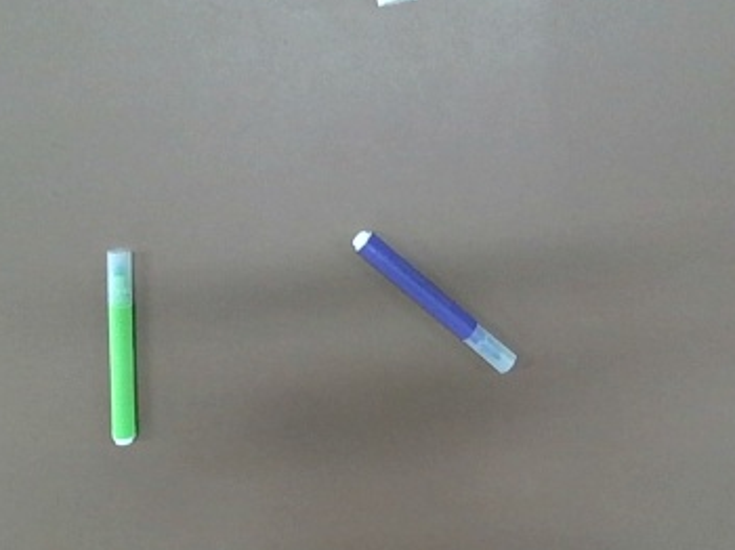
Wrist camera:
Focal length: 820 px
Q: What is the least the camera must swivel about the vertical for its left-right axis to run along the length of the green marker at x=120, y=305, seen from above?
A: approx. 87 deg
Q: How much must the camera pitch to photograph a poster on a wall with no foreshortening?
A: approx. 78 deg
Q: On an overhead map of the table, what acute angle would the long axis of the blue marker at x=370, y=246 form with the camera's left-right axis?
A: approx. 40 deg
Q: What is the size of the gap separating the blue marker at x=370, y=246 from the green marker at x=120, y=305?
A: approx. 14 centimeters
